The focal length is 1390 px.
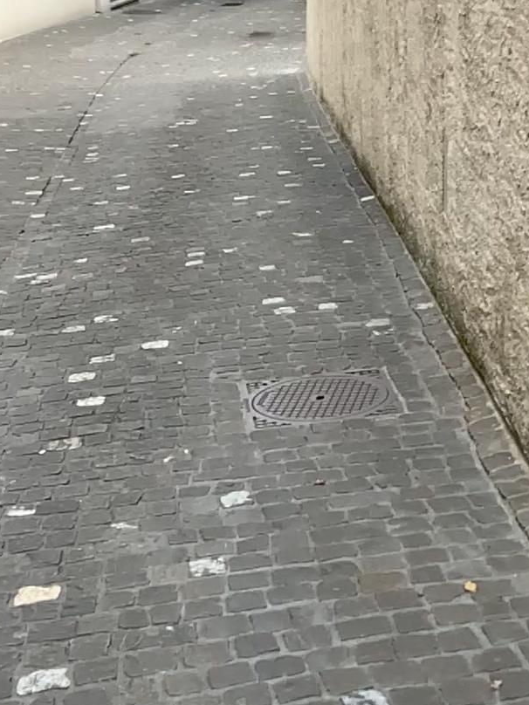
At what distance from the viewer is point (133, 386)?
495 cm

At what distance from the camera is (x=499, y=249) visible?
4055 mm

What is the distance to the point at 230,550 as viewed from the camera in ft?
11.7

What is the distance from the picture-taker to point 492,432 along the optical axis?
4.25m

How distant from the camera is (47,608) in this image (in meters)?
3.35

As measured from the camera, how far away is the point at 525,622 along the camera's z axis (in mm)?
3029

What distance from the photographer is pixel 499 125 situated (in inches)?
155

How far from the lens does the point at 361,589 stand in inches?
129
